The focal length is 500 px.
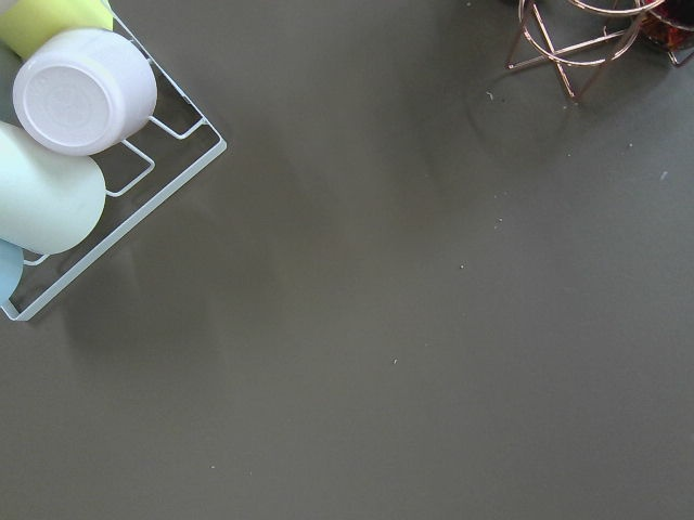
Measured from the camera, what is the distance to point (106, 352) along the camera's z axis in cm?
41.4

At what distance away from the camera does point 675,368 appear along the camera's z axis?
14.65 inches

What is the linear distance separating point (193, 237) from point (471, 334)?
0.240 metres

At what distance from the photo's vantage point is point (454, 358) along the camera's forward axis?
38.9 cm

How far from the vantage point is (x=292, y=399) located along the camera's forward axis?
0.395 meters

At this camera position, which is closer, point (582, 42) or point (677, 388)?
point (677, 388)

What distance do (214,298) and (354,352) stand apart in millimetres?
123

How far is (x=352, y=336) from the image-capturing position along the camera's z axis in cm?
39.9

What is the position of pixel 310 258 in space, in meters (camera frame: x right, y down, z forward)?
(-0.030, -0.004, 0.412)

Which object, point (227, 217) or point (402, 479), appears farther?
point (227, 217)

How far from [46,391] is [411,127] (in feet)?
1.224

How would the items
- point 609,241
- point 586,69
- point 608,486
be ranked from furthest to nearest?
point 586,69, point 609,241, point 608,486

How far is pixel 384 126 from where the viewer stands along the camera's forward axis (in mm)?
425

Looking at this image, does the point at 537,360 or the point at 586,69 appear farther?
the point at 586,69

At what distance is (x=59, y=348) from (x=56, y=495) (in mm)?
116

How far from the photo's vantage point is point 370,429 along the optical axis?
0.386 m

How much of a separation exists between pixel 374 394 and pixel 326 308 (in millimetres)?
77

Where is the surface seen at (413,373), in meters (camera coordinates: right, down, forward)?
(0.051, 0.085, 0.390)

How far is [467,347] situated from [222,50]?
1.089 feet

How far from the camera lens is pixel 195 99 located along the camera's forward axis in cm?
44.4

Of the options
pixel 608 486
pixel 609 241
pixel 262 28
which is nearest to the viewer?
pixel 608 486

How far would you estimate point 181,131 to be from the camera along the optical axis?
0.438 metres

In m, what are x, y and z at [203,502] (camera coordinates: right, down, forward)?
(-0.111, 0.185, 0.388)
